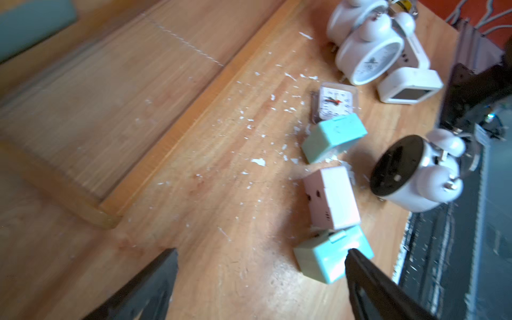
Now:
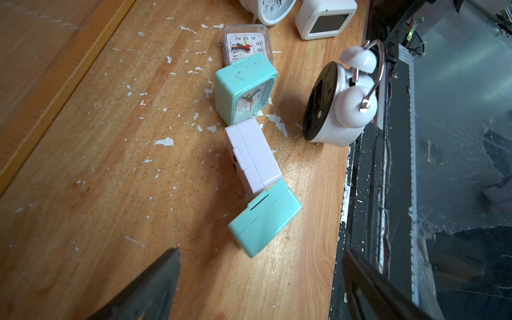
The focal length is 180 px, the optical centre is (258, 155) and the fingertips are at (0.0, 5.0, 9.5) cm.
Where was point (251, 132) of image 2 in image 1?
[340, 179]
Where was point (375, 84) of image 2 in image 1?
[461, 169]
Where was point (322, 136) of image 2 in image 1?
[394, 197]
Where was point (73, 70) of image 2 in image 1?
[217, 96]
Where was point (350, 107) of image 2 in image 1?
[434, 183]
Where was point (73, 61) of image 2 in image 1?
[217, 89]
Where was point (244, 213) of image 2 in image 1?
[326, 244]
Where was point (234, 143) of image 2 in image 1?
[326, 183]
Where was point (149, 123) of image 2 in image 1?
[250, 144]
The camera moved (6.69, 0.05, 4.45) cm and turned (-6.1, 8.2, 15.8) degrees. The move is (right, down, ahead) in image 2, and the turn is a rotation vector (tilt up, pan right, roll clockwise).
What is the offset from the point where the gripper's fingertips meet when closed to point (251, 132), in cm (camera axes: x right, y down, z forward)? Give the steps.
Same point in image 1: (340, 179)
Lens distortion: small
With the camera's turn undone = (340, 179) rotated by (6.1, -8.2, -15.8) degrees = (311, 141)
Parallax in x = 311 - 251 = 60 px
Pixels from centre = 311 - 258 = 53 px
Depth = (focal length × move right - pixels from centre × move ahead) / parallax = (180 × 6.69 - 53 × 4.45) / 60 = (1204.2 - 235.85) / 60 = 968.35 / 60 = 16.1 cm
Right of the camera ≈ -0.7 cm
Down from the camera ≈ -1.9 cm
From the fingertips = (right, down, depth) - fingertips = (-0.7, -1.9, 16.1) - (0.0, 5.0, 9.5) = (-0.7, -6.9, 6.6) cm
Between the fingers? no
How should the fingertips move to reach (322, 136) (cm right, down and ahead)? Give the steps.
Same point in image 1: (394, 197)
Lens distortion: small
With the camera's turn undone = (394, 197) rotated by (6.1, -8.2, -15.8) degrees = (360, 143)
Parallax in x = 360 - 322 = 38 px
Pixels from centre = 360 - 258 = 102 px
Depth = (focal length × move right - pixels from centre × move ahead) / parallax = (180 × 6.69 - 102 × 4.45) / 38 = (1204.2 - 453.9) / 38 = 750.3 / 38 = 19.7 cm
Right of the camera ≈ 6.9 cm
Down from the camera ≈ -1.8 cm
From the fingertips = (right, down, depth) - fingertips = (6.9, -1.8, 19.7) - (0.0, 5.0, 9.5) = (6.9, -6.8, 10.2) cm
Between the fingers? no
